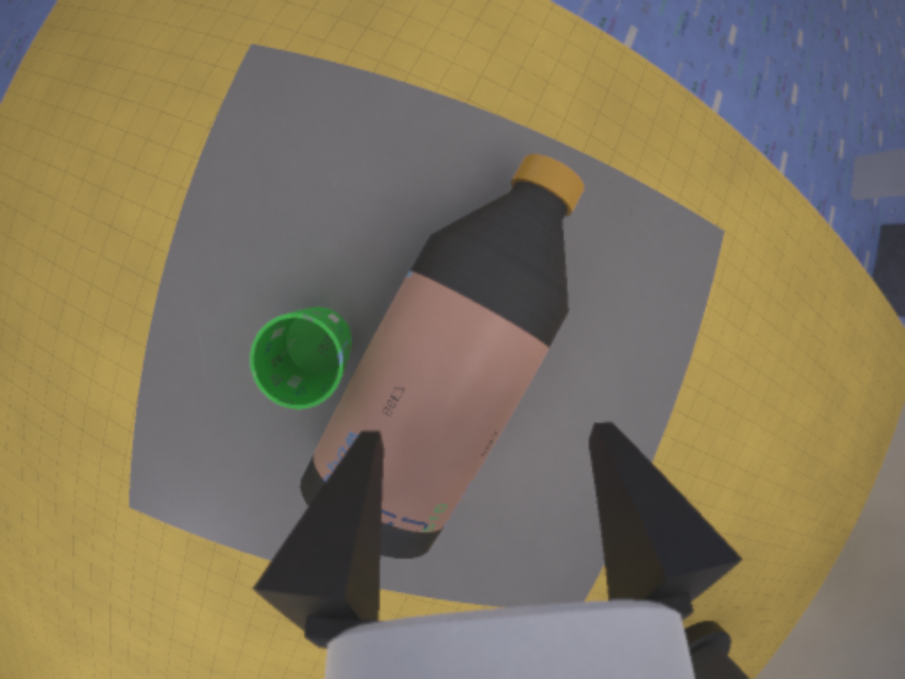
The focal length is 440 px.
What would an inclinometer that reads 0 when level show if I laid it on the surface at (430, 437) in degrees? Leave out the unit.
1
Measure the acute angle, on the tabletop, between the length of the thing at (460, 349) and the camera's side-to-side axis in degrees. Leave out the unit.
61
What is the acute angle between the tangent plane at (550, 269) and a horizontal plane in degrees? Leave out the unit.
38
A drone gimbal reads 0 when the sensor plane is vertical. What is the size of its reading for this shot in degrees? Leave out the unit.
78
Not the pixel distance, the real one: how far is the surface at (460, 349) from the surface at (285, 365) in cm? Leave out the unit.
8.7
